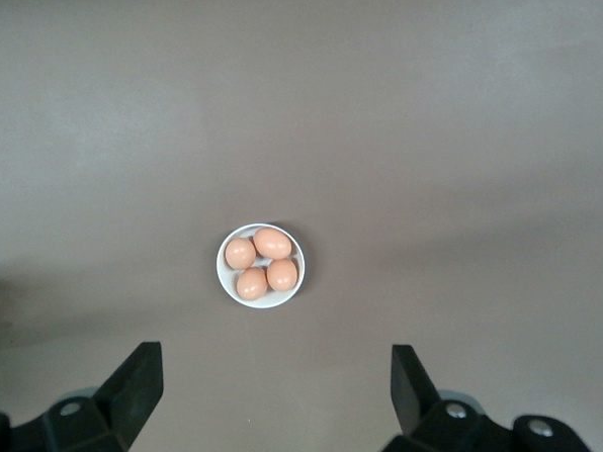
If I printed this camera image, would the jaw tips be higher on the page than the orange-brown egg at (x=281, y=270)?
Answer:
no
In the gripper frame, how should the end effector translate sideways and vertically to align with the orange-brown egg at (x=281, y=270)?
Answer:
18 millimeters to the left, 58 millimeters down
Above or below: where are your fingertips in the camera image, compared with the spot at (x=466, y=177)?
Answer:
below
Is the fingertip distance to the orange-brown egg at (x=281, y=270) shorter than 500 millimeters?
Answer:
yes
